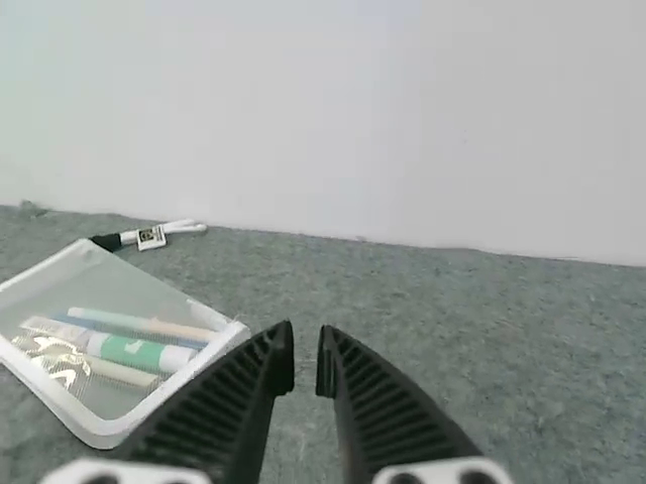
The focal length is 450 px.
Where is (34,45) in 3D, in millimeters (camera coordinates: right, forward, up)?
(-309, 471, 204)

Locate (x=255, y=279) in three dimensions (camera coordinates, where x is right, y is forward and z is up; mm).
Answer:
(-74, 443, -36)

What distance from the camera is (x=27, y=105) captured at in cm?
51.5

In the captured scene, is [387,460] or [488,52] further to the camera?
[488,52]

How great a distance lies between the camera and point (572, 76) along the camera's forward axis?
38.0 centimetres

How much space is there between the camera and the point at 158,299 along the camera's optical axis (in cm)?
41.7

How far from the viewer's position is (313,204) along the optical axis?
0.504 meters

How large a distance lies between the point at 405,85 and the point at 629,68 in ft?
0.590

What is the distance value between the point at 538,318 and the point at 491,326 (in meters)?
0.044

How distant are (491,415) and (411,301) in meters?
0.129

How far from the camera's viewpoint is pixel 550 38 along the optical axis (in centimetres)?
36.8

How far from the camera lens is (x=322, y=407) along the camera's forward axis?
12.24 inches

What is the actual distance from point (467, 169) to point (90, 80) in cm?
40.1

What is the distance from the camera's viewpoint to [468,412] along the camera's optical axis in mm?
309

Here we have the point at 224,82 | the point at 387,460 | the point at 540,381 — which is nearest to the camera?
the point at 387,460

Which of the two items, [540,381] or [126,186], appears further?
[126,186]

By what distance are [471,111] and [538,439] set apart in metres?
0.275

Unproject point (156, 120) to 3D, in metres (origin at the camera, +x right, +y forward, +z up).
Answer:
(-0.187, 0.487, 0.130)

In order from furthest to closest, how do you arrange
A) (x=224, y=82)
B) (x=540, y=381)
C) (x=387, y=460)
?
(x=224, y=82) → (x=540, y=381) → (x=387, y=460)

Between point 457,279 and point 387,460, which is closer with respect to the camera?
point 387,460

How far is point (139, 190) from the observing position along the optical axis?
54.7cm

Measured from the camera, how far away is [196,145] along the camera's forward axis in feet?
1.617

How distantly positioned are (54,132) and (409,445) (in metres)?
0.580
